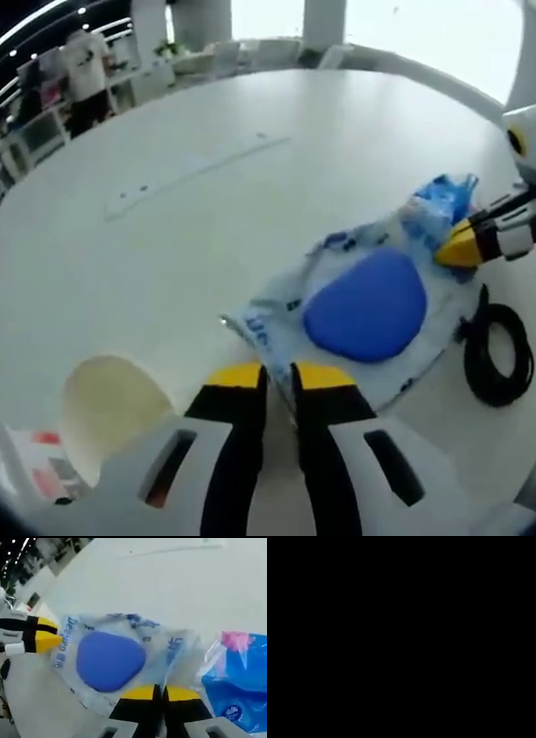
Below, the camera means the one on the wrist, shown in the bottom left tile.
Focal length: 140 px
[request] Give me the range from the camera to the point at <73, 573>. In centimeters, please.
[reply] 48.4 centimeters
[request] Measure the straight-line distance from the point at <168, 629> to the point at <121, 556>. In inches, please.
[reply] 12.2 inches
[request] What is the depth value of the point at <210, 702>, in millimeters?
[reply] 90 millimeters
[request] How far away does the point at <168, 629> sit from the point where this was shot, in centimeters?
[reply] 14.0 centimeters
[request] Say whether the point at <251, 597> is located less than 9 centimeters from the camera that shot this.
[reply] no
